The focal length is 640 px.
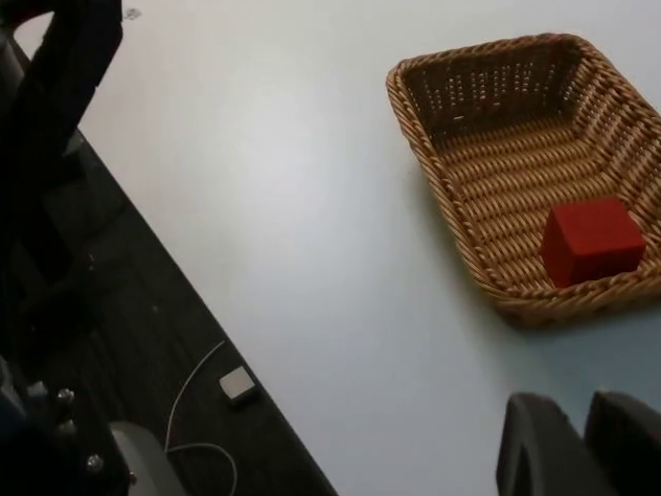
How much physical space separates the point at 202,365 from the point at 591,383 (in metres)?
1.03

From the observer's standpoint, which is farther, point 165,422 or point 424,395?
point 165,422

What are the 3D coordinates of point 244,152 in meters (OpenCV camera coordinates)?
(-0.083, -0.092, 0.617)

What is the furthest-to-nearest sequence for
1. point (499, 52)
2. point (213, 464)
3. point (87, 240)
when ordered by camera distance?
point (87, 240) > point (213, 464) > point (499, 52)

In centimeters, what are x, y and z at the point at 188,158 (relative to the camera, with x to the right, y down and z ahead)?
(-13.6, -8.6, 61.4)

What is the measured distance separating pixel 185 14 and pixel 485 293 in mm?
586

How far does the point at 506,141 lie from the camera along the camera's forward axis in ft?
1.96

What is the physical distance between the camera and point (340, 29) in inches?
30.09

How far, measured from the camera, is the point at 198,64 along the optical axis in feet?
2.39

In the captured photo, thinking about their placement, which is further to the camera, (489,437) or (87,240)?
(87,240)

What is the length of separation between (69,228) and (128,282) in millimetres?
264

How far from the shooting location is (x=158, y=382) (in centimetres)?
132.3

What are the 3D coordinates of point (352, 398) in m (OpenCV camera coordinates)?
(0.015, 0.102, 0.429)

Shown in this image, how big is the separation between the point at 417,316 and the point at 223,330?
0.14 m

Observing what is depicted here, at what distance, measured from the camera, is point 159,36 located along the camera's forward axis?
77.5 centimetres

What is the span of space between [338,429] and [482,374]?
4.21 inches

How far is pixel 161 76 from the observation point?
71.4cm

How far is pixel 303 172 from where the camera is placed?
0.59m

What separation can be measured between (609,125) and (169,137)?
0.41m

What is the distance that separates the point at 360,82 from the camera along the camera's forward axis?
68.9 cm

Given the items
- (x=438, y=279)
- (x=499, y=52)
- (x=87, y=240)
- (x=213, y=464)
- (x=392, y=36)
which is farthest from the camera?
(x=87, y=240)

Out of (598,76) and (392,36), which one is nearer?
(598,76)

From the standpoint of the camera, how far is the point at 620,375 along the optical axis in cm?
43.2
